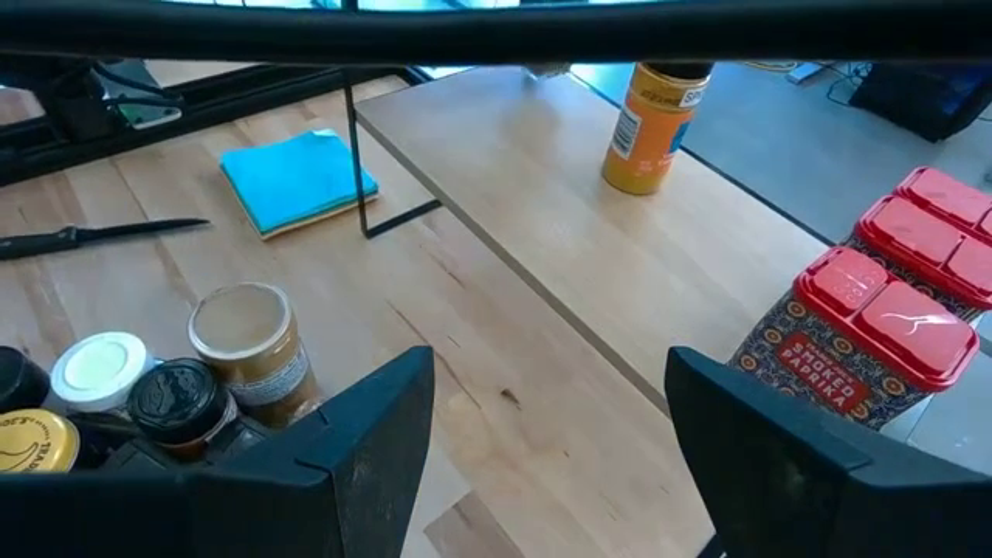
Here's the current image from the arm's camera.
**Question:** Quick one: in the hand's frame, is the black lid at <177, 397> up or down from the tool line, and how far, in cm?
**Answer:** The TCP, moving up or down in the tool frame to center on the black lid at <177, 397>, needs to go 10.1 cm down.

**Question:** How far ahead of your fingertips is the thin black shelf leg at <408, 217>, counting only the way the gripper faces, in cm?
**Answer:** The gripper's remaining advance to be level with the thin black shelf leg at <408, 217> is 43.0 cm.

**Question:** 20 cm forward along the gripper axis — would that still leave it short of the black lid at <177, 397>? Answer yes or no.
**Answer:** no

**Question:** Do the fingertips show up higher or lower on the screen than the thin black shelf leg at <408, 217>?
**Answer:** The fingertips are lower in the image.

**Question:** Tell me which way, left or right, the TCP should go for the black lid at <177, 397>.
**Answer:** To center on the black lid at <177, 397>, the arm must translate left.

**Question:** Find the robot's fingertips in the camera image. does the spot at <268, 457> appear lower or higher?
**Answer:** In the camera image, the spot at <268, 457> appears lower than the robot's fingertips.

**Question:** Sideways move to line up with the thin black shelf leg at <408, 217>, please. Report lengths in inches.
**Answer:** The lateral move that lines the hand up with the thin black shelf leg at <408, 217> is 4.5 in left.

